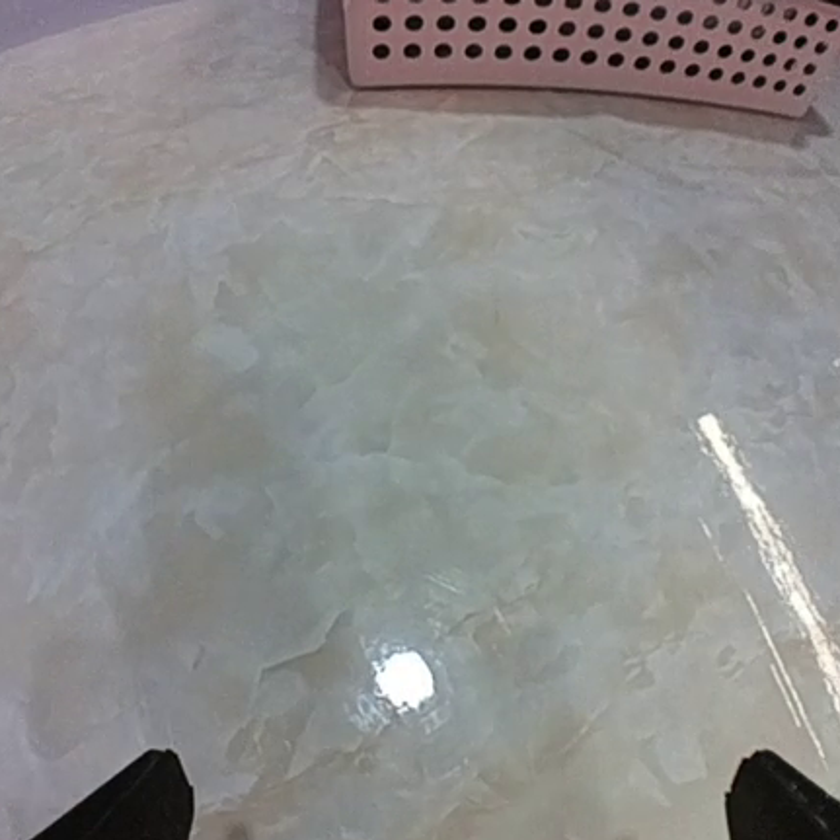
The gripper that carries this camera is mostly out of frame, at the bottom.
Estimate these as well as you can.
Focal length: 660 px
Aligning with the pale pink perforated plastic basket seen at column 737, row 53. Lateral correction? Vertical correction? Round it.
Right: 0.15 metres, then up: 0.16 metres
How far ahead, along the approach direction, is the pale pink perforated plastic basket from the gripper fingers? Round it.
0.29 metres
